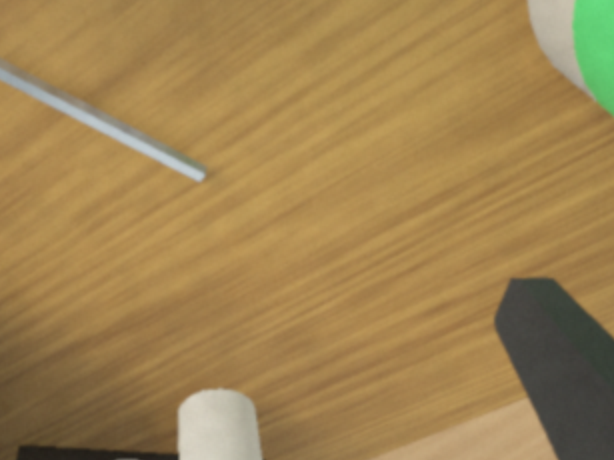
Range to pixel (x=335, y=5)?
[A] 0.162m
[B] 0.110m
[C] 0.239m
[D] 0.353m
B
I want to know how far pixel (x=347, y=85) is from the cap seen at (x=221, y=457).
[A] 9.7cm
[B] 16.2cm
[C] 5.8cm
A
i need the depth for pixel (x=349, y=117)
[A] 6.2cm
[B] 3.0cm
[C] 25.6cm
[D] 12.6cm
D
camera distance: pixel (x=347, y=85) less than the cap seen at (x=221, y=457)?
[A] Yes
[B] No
A
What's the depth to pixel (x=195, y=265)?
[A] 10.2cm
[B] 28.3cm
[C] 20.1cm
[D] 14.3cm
D
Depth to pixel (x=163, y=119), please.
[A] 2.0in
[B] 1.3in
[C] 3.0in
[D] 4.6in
D
